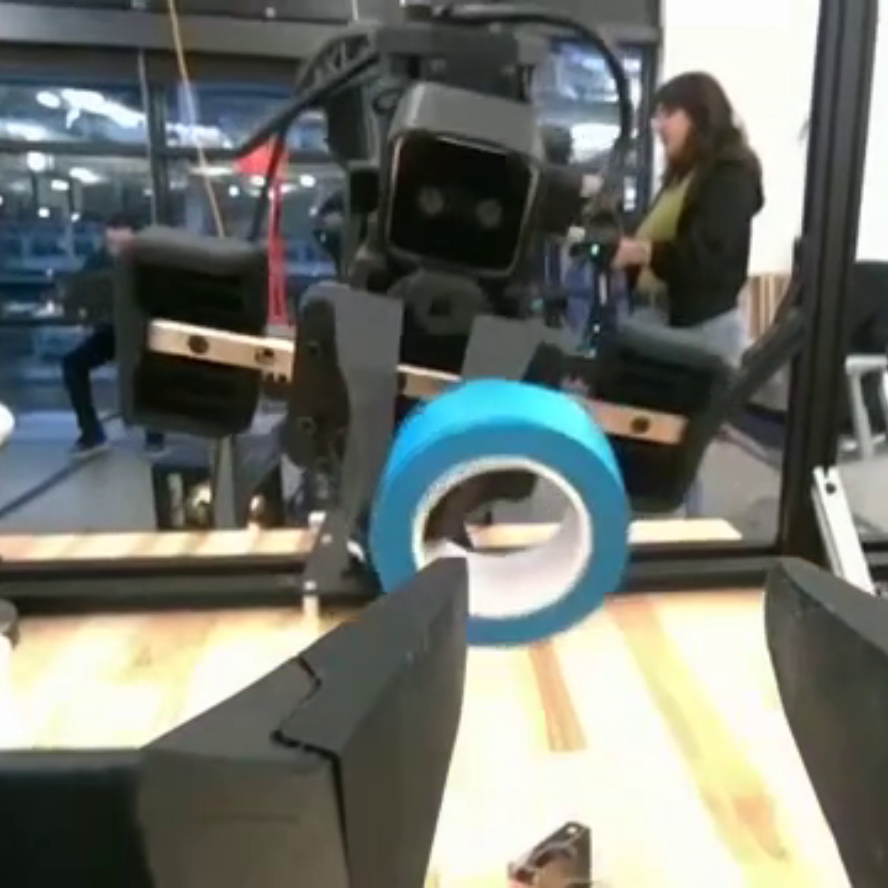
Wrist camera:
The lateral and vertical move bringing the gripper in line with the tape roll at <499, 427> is 21 mm left and 1 mm up.
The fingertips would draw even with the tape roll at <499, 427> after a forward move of 68 mm.
